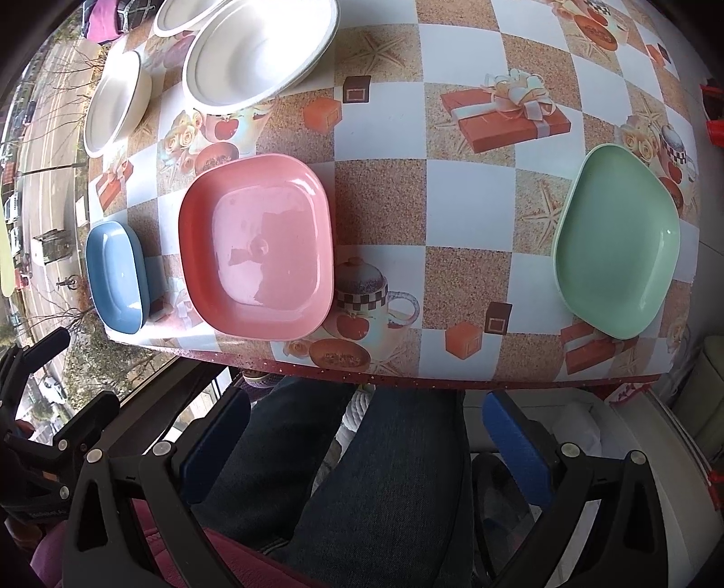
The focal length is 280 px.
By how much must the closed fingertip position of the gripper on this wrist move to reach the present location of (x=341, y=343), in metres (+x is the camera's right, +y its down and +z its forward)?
(-0.021, -0.005, 0.112)

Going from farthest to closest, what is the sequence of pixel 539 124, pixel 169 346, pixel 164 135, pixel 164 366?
pixel 164 366 → pixel 169 346 → pixel 164 135 → pixel 539 124

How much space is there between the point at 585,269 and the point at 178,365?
0.862 m

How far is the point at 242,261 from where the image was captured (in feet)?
0.763

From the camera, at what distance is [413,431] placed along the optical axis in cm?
28.1

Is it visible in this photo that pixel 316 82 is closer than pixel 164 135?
Yes

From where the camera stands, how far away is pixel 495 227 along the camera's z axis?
0.614ft

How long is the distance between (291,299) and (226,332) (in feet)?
0.230

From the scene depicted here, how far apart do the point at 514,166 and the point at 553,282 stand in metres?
0.098

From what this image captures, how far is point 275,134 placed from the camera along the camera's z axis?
19.1cm

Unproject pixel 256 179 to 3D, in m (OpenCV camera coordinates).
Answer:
(-0.089, -0.107, 0.201)

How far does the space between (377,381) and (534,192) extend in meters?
0.212

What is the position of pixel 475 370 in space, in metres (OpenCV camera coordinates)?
(0.097, 0.055, 0.225)

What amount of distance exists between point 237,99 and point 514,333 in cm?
28.6

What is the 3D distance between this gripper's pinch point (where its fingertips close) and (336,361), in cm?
12.2

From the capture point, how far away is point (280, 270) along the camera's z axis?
8.97 inches

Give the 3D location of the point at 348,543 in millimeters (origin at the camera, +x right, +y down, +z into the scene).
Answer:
(-13, 194, 167)

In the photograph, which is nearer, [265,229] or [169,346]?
[265,229]

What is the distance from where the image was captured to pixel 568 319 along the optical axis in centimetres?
19.4

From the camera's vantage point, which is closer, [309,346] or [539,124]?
[539,124]

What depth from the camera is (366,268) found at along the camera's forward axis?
0.218 metres

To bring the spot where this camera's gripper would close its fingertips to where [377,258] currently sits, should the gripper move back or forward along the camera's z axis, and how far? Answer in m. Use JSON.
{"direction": "forward", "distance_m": 0.084}

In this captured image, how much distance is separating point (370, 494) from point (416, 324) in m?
0.165

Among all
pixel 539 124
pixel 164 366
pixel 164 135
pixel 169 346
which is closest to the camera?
pixel 539 124

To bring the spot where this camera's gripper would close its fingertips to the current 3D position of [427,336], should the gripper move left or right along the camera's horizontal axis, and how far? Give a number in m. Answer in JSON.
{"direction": "right", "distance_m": 0.051}

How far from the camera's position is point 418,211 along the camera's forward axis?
7.67 inches

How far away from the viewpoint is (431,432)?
278 mm
